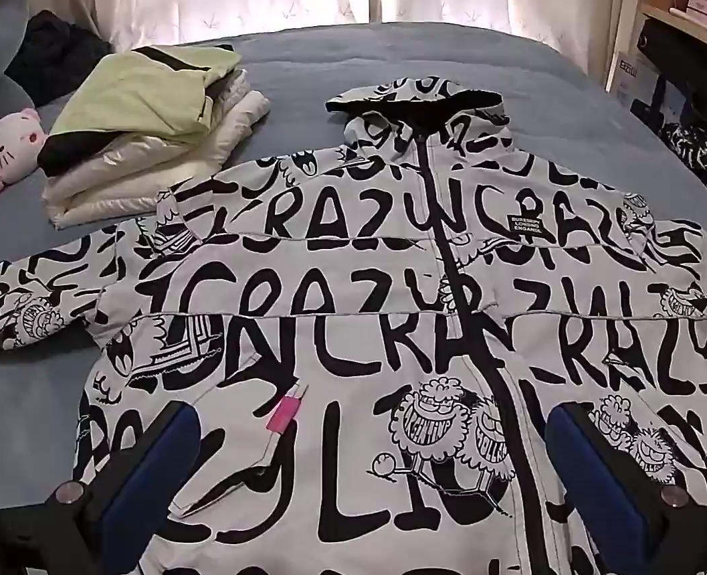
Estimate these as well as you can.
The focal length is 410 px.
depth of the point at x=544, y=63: 91.1 cm
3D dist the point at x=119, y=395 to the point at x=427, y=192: 41.5 cm
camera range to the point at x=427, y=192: 50.7 cm
